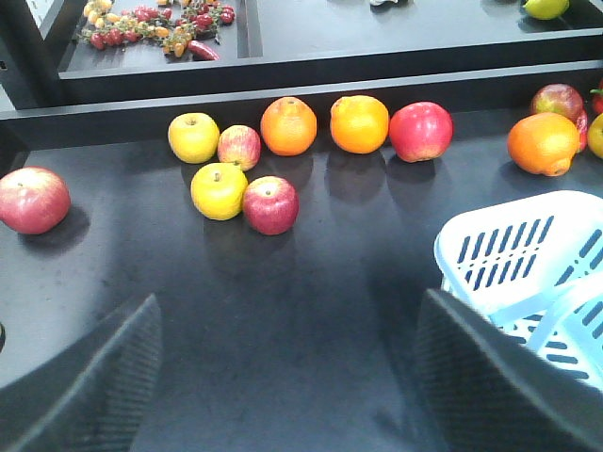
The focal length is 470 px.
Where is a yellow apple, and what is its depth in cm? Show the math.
Position in the image: (193, 134)
Edge pixels: (168, 137), (219, 137)
Apparent size = 219 - 168 = 51 px
Actual size ~ 7.7 cm
Depth = focal length * actual size / apparent size = 470 * 7.7 / 51 = 71.0 cm
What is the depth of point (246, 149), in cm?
69.9
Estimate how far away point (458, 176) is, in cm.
71.4
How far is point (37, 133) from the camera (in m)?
0.765
